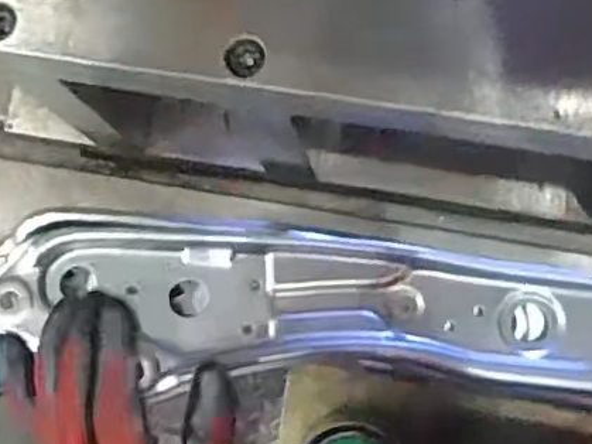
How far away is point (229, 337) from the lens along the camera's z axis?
1.699ft

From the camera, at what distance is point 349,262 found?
533 millimetres

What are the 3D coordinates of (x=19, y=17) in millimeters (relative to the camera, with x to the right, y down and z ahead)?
(-145, -105, 437)

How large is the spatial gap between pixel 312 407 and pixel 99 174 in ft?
0.838

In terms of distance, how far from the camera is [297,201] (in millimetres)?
655

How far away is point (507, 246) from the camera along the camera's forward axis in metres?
0.636

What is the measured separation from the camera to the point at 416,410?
59.2 cm

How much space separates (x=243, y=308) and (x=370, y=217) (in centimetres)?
17.1

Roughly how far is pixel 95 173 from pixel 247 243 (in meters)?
0.189

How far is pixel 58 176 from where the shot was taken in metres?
0.658

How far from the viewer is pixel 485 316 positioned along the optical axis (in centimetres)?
51.8

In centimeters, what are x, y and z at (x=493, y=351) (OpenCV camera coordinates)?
(12.8, 8.5, 51.3)

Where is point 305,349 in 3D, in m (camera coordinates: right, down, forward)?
(0.006, 0.083, 0.509)

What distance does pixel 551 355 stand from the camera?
50.6 centimetres

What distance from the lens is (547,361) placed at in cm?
50.6

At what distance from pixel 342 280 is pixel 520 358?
12.6cm
